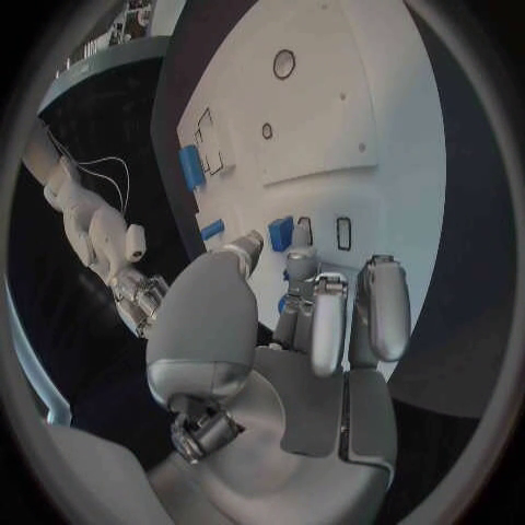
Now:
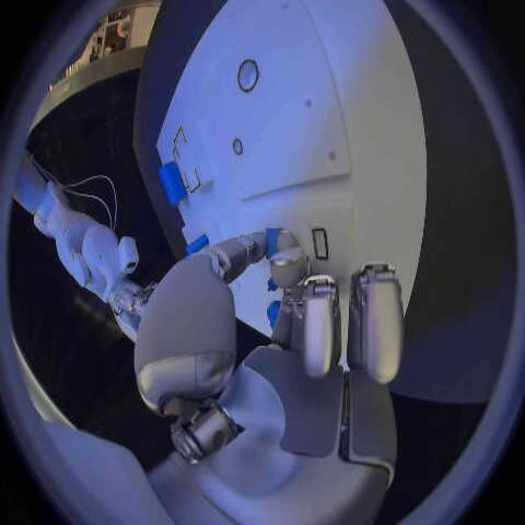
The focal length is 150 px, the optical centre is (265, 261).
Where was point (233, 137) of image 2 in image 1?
[263, 121]
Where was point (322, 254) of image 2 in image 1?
[344, 244]
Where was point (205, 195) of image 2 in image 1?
[224, 180]
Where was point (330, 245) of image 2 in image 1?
[354, 236]
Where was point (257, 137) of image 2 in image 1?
[288, 123]
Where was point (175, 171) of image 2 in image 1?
[195, 154]
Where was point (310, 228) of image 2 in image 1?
[335, 216]
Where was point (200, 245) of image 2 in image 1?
[214, 231]
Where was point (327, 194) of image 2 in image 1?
[354, 184]
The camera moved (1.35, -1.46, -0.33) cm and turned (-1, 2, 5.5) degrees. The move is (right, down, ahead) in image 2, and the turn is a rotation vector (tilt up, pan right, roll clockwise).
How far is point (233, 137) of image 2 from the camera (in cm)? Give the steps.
In image 1: (263, 121)
Lens distortion: too large to triangulate
Depth ≈ 12.3 cm
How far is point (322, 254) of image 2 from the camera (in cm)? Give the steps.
In image 1: (344, 244)
Lens distortion: too large to triangulate
Depth ≈ 12.3 cm
